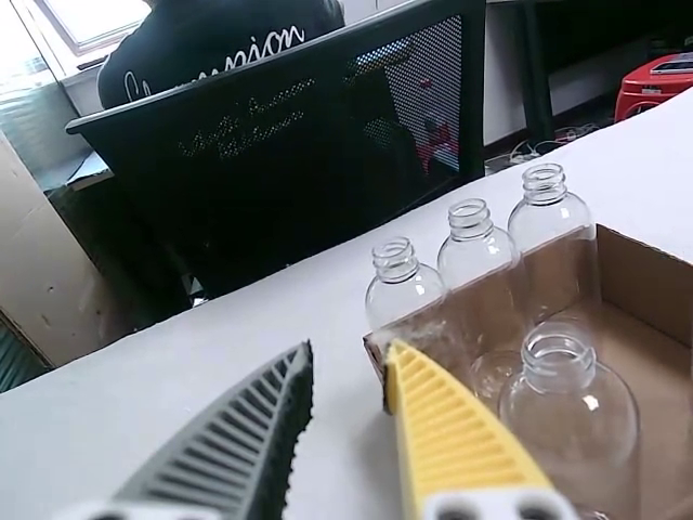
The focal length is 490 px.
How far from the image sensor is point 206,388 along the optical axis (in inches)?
14.54

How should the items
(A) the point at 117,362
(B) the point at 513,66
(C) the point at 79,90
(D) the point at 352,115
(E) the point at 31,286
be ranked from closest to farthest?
(A) the point at 117,362
(D) the point at 352,115
(E) the point at 31,286
(C) the point at 79,90
(B) the point at 513,66

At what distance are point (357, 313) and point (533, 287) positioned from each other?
0.512 ft

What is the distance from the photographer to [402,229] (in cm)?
48.0

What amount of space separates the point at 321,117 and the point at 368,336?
33.6cm

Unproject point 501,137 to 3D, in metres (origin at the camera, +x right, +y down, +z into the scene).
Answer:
(0.725, -0.576, 2.292)

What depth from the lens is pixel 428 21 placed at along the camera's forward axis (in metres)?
0.498

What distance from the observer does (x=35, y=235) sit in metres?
1.128

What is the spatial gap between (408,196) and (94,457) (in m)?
0.483

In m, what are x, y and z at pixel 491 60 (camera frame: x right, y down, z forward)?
(0.617, -0.857, 2.103)

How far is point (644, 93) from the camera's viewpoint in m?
1.448

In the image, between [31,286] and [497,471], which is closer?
[497,471]

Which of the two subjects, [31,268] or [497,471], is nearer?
[497,471]

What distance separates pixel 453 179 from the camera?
0.704 metres

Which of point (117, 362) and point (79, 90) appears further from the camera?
point (79, 90)

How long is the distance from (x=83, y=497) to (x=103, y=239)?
133.5cm

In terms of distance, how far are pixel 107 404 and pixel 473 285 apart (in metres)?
0.313

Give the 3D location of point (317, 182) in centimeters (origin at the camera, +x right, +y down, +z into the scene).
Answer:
(-3.6, -9.6, 60.2)

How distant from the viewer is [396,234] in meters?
0.474

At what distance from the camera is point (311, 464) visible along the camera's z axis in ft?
0.911

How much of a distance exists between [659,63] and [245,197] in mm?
1529

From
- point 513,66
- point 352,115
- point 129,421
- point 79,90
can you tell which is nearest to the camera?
point 129,421

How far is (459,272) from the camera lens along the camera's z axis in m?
0.237
